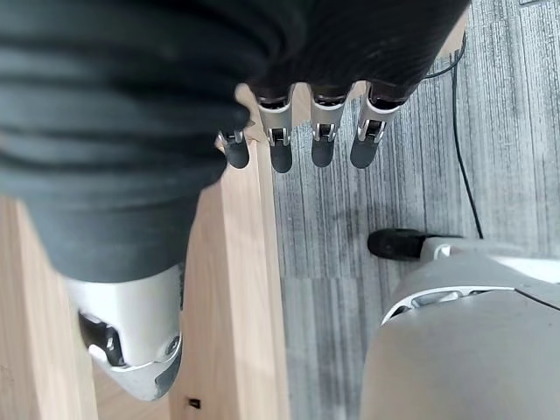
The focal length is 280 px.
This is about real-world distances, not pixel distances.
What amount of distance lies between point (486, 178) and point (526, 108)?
130 millimetres

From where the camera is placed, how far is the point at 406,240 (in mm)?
525

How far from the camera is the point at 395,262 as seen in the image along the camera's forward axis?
56.0 cm

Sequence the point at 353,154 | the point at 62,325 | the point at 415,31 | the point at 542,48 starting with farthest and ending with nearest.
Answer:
the point at 542,48
the point at 62,325
the point at 353,154
the point at 415,31

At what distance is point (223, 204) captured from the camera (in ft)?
2.16

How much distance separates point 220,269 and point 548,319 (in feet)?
2.00

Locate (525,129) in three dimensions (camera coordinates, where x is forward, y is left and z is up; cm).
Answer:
(46.2, -43.9, 15.9)

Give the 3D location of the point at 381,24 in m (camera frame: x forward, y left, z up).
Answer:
(0.063, -0.026, 0.045)

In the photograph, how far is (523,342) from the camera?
98 millimetres

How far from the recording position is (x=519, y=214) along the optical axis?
0.47 meters

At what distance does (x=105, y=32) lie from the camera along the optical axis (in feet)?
0.12

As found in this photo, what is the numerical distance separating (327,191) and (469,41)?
0.37 metres

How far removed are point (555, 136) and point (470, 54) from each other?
201 mm

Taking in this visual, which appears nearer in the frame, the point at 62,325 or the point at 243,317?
the point at 62,325

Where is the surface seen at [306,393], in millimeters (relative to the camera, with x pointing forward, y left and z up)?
(653, -95, -401)

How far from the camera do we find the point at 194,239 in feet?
2.28

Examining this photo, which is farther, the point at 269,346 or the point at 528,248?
the point at 269,346

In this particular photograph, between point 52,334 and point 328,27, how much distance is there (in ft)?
1.36

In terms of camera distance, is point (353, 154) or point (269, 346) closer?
point (353, 154)

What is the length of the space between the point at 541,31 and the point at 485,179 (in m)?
0.26

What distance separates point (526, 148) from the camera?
46.2 centimetres

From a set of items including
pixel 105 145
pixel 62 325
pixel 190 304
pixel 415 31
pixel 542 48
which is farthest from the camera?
pixel 190 304

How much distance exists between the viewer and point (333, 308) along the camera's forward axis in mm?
619
